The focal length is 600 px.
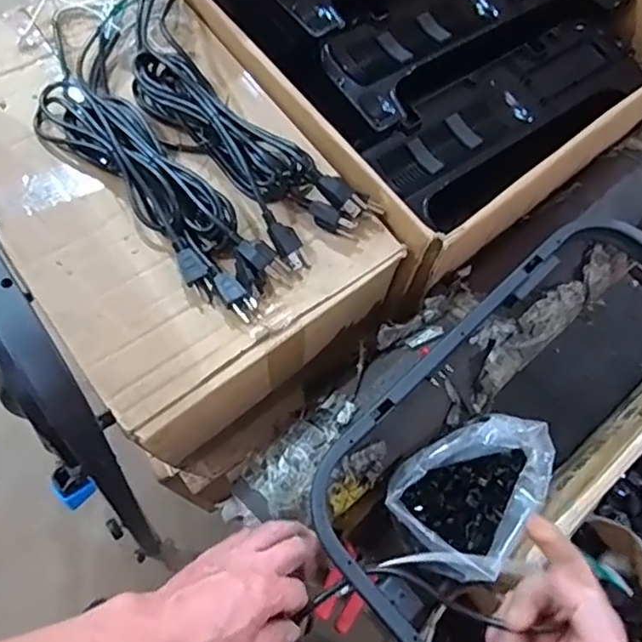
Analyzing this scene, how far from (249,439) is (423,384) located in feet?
0.96

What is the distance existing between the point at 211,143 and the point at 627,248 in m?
0.49

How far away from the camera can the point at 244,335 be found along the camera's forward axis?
23.73 inches

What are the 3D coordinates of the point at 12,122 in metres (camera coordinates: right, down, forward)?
(-0.354, -0.227, 0.677)

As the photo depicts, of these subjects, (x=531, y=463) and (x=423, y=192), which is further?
(x=423, y=192)

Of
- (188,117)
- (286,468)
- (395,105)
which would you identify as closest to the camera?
(286,468)

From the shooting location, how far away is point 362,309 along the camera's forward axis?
0.71m

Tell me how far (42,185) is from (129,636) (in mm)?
461

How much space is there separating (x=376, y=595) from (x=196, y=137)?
50.3 centimetres

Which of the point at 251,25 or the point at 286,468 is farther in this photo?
the point at 251,25

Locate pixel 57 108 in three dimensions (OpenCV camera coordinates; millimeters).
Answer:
(-298, -240, 666)

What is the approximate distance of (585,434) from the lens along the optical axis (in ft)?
2.75

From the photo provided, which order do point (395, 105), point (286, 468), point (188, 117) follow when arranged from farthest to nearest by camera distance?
1. point (395, 105)
2. point (188, 117)
3. point (286, 468)

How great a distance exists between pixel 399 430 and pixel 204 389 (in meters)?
0.21

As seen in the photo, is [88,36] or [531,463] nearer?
[531,463]

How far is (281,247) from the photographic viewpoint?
0.62 metres

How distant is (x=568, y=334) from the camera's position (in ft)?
2.91

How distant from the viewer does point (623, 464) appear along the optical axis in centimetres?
62.5

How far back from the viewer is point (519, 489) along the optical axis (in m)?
0.66

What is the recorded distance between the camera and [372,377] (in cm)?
65.4

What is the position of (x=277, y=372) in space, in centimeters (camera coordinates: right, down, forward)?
(-4.8, 5.7, 66.9)

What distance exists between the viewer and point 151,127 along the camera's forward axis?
690 millimetres

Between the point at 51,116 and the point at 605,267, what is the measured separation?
661 mm
